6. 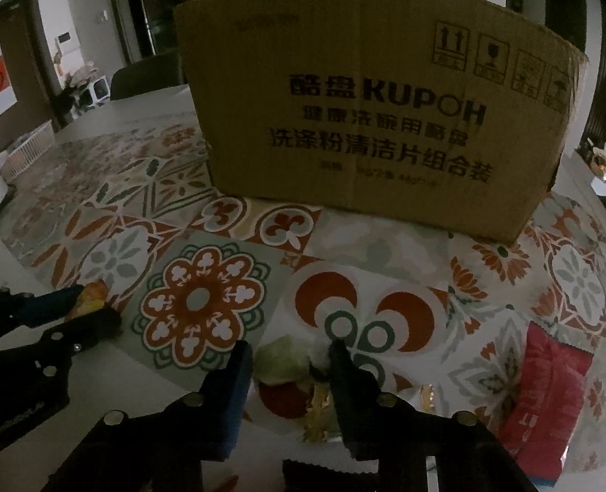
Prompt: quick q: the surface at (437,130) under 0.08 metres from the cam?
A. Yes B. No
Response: B.

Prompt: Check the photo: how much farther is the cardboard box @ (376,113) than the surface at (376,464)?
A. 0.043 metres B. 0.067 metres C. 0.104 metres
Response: A.

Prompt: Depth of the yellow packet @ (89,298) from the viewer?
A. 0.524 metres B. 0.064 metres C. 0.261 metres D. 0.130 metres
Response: D.

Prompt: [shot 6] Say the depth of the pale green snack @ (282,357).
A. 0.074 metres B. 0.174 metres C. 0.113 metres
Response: C.

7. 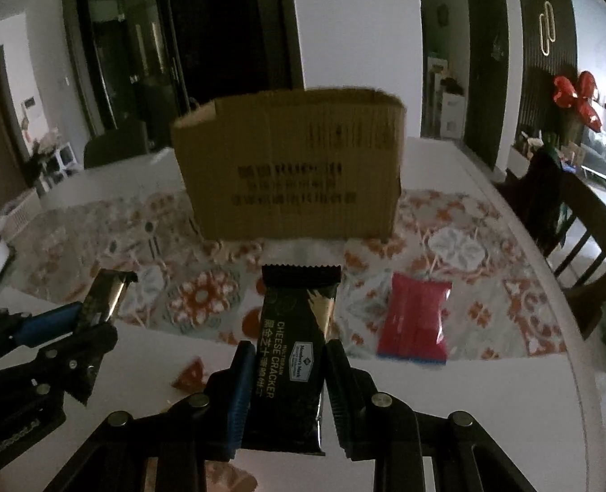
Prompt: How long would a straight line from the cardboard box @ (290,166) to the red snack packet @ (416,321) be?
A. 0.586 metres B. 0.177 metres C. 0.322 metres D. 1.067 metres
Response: B.

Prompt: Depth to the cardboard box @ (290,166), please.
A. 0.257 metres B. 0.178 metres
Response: A.

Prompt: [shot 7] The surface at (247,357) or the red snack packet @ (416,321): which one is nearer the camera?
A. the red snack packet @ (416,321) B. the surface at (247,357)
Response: B.

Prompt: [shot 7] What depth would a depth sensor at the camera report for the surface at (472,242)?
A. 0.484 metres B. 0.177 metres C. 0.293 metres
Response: C.

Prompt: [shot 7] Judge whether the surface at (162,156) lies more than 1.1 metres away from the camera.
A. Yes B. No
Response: B.

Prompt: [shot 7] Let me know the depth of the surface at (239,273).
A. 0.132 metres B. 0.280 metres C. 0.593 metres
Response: B.

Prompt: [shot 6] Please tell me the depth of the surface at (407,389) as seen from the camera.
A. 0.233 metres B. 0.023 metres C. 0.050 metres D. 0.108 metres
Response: D.

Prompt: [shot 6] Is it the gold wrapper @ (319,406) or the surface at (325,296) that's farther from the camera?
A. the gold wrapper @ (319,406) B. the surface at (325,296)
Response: B.

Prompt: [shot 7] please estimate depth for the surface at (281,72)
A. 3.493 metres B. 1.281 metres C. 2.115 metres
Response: B.

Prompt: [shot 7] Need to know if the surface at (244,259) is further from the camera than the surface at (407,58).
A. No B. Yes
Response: A.

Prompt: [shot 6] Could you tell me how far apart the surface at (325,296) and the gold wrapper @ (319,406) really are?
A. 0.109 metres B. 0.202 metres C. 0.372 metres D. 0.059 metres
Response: D.

